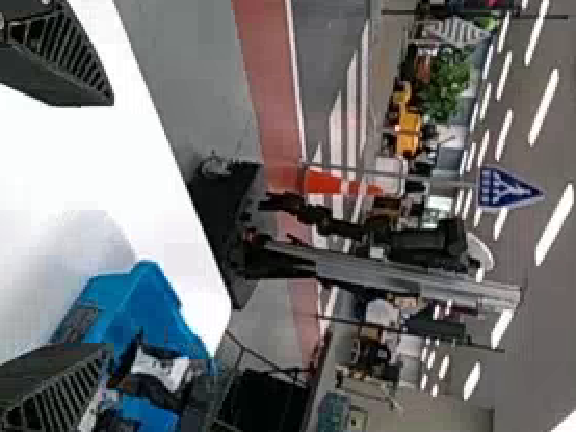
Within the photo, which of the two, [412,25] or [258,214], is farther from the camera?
[412,25]

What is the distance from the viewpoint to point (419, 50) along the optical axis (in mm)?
11097

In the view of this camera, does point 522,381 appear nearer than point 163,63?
No

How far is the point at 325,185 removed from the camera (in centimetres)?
416.0

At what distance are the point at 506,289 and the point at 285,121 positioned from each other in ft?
7.378

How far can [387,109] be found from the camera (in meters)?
10.038

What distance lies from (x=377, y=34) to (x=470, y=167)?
235.50 inches

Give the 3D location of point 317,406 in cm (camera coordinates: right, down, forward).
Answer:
(16.3, 107.4, 251.6)

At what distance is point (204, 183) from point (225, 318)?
1.328 metres

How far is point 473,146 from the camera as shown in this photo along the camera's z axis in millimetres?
11973

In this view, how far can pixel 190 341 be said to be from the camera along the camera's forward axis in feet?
2.009

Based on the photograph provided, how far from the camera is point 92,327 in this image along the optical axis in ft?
1.407

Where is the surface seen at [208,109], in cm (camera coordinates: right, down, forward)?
(-40.7, -55.0, 231.0)

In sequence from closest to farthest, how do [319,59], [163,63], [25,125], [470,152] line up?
[25,125] < [163,63] < [319,59] < [470,152]

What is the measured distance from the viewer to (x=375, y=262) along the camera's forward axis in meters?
2.023

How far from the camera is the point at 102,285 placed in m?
0.482

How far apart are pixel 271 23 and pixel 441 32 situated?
9.054m

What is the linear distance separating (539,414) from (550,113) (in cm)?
414.5

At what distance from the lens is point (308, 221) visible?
205.0cm

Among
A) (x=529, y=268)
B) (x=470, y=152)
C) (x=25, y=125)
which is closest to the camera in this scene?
(x=25, y=125)

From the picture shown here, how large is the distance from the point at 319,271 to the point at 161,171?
60.83 inches

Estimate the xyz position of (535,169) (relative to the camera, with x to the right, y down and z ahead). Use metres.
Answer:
(3.753, -0.711, 6.941)

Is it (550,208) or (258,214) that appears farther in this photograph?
(550,208)
